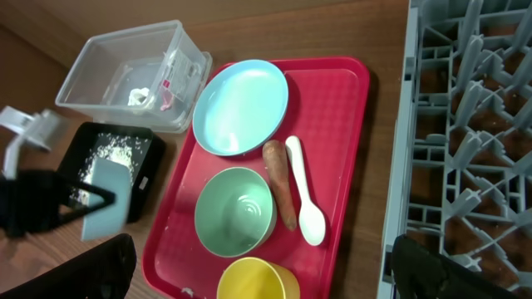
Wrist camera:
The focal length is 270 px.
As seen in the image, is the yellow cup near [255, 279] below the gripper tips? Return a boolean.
true

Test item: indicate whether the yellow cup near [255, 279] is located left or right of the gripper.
left

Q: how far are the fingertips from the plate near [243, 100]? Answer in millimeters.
405

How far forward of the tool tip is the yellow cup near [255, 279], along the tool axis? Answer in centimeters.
15.7

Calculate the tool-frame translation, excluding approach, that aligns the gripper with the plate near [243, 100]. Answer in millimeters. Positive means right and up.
[-38, -50]

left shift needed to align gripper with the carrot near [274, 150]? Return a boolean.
false

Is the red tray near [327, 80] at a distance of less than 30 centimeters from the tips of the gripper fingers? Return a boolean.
false

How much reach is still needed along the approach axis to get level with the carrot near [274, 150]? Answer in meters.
0.274

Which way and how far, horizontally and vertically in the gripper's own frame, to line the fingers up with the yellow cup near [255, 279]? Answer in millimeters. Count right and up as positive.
[-10, -206]

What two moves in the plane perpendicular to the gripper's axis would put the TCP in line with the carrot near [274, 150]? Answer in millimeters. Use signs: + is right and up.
[14, -89]

